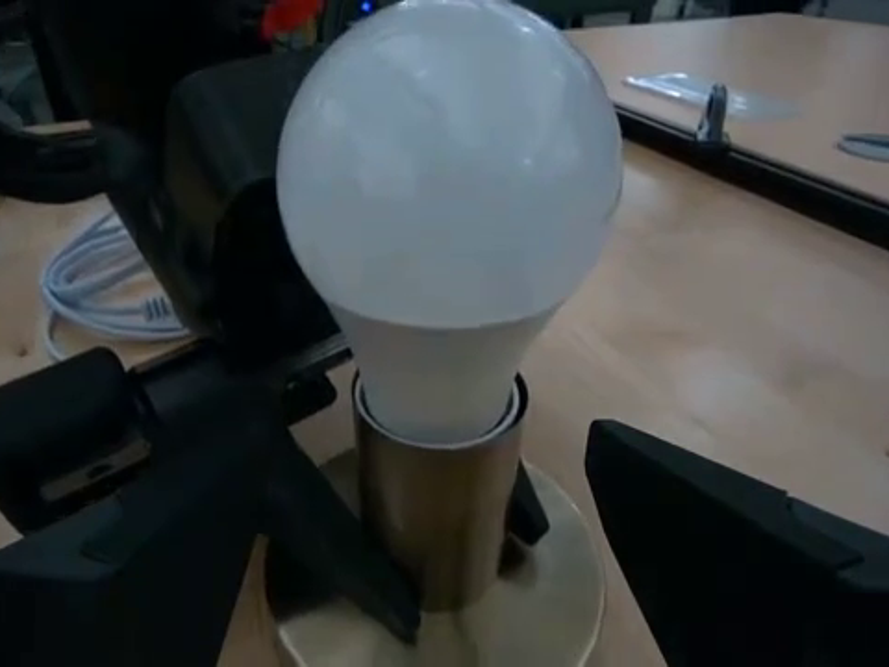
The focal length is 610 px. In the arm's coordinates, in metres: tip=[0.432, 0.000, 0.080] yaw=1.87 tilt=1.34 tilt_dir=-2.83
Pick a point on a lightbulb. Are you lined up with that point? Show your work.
Lightbulb: at (449, 204)
Where the gripper would land if it went straight down: below the image
Gap right in the image ~ 0.004 m
Gap up in the image ~ 0.006 m
Image right, in the arm's axes = (cos(yaw), sin(yaw)) = (cos(1.87), sin(1.87)) = (-0.295, 0.956)
Image up, in the arm's axes = (-sin(yaw), cos(yaw)) = (-0.956, -0.295)
Move = gap right * image right + gap up * image up = 0.004 * (-0.295, 0.956) + 0.006 * (-0.956, -0.295) = (-0.007, 0.002) m
Goal = tip + move = (0.432, 0.000) + (-0.007, 0.002) = (0.425, 0.002) m
Length of the move = sqrt((-0.007)**2 + 0.002**2) = 0.007 m
Lined up (within 0.02 m)? 0.007 < 0.02, so yes
